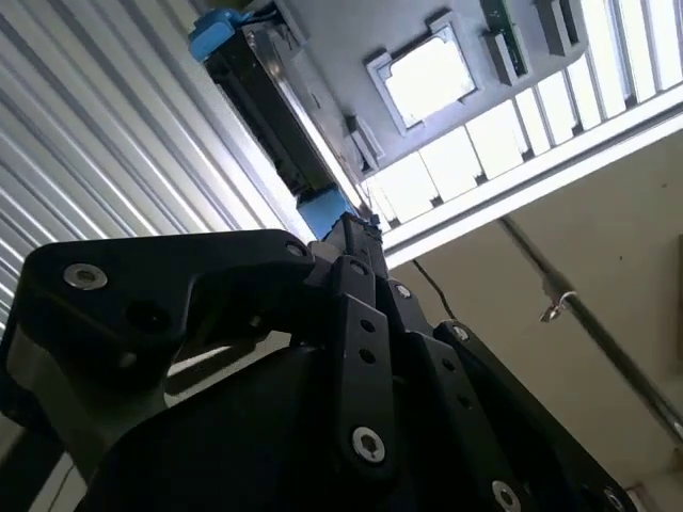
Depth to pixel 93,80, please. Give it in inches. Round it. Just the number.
12
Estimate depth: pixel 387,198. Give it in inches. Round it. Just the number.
14
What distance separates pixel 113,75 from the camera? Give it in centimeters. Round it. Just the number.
30
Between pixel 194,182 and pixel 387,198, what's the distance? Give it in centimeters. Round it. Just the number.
16
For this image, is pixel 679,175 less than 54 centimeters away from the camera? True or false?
False
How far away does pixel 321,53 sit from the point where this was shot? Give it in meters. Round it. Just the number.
0.28
